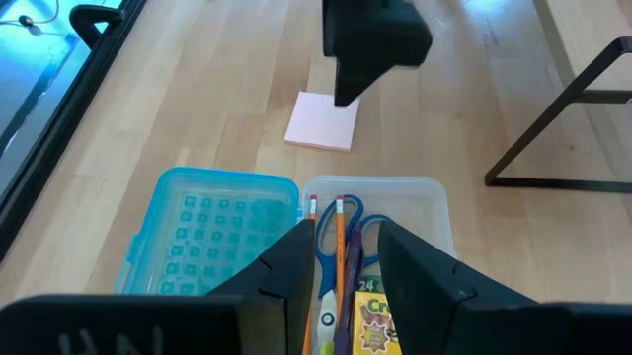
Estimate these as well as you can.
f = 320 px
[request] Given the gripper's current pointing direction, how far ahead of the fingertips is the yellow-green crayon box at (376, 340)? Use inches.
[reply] ~3.4 in
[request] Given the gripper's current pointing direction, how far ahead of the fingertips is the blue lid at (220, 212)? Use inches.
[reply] ~7.7 in
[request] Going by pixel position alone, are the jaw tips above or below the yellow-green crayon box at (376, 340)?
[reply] above
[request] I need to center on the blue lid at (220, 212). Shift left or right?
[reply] left
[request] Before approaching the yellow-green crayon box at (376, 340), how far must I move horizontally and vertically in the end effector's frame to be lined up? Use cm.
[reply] right by 3.3 cm, down by 13.8 cm
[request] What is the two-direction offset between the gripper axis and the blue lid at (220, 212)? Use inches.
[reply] left by 4.3 in, down by 3.3 in
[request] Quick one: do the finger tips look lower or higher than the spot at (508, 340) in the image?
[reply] higher
